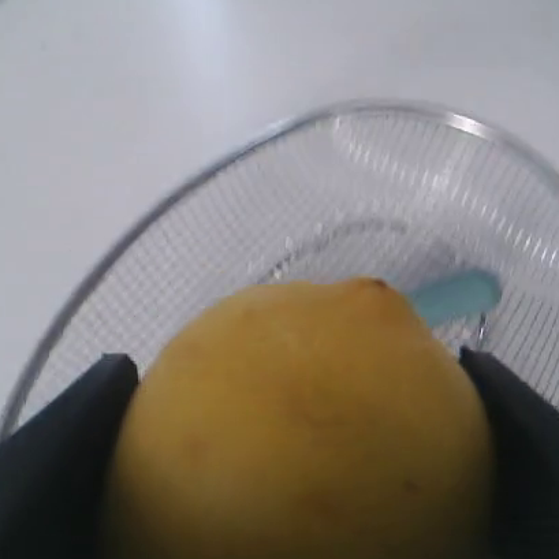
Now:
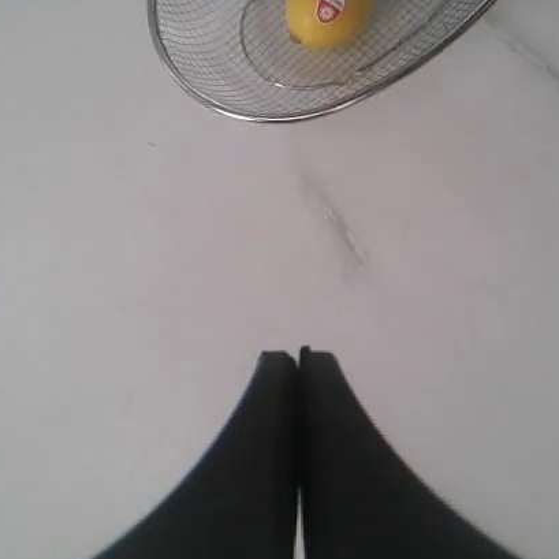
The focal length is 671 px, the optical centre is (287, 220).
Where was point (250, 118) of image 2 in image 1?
out of view
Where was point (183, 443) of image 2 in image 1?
out of view
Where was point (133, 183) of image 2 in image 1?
out of view
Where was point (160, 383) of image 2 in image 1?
out of view
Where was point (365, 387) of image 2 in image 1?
out of view
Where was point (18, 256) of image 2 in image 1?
out of view
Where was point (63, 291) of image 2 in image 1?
out of view
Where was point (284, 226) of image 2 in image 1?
out of view
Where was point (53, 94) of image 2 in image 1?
out of view
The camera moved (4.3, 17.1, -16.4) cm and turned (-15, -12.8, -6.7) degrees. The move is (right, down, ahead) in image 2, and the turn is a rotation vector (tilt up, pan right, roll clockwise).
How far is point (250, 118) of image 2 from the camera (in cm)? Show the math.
In image 1: out of view, so can't triangulate
Depth by eye ≈ 43.5 cm
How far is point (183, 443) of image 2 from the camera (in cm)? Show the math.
In image 1: out of view, so can't triangulate
Depth by eye ≈ 44.4 cm
